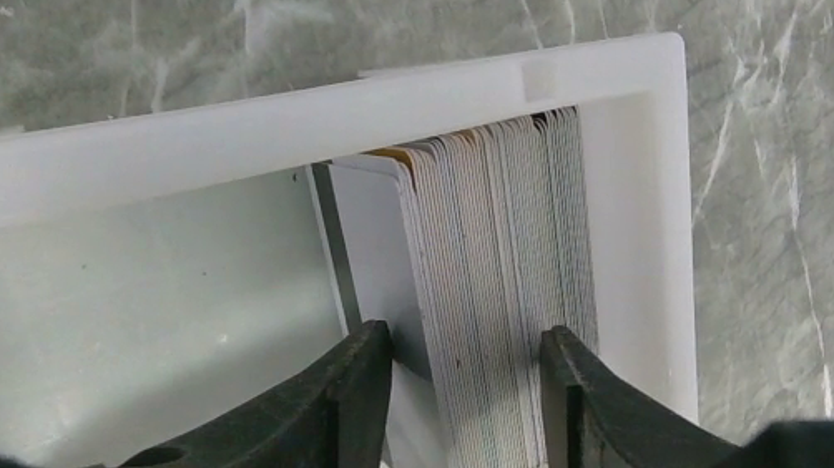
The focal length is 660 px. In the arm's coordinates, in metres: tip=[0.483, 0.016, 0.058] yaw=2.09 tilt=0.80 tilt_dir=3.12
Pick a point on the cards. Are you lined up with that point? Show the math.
Cards: at (495, 296)
Going straight down, the gripper lands at: (477, 331)
Gap right in the picture: about 0.003 m
Gap up in the picture: about 0.009 m
Picture right, in the arm's axes = (cos(yaw), sin(yaw)) = (cos(2.09), sin(2.09)) = (-0.496, 0.868)
Picture up, in the arm's axes = (-sin(yaw), cos(yaw)) = (-0.868, -0.496)
Move = gap right * picture right + gap up * picture up = 0.003 * (-0.496, 0.868) + 0.009 * (-0.868, -0.496) = (-0.009, -0.002) m
Goal = tip + move = (0.483, 0.016) + (-0.009, -0.002) = (0.474, 0.014) m
Length of the move = sqrt((-0.009)^2 + (-0.002)^2) = 0.009 m
Lined up (within 0.02 m)? 0.009 < 0.02, so yes
